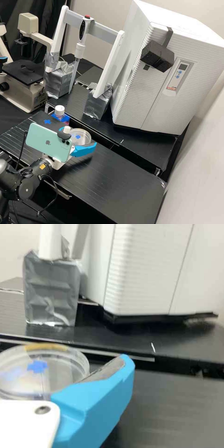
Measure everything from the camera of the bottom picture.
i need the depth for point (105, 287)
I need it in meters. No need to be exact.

0.36

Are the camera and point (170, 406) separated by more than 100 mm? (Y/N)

Y

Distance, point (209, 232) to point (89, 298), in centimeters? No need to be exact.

25

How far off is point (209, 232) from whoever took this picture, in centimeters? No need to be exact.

37

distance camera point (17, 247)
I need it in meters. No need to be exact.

0.76

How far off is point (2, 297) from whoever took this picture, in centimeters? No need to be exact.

50

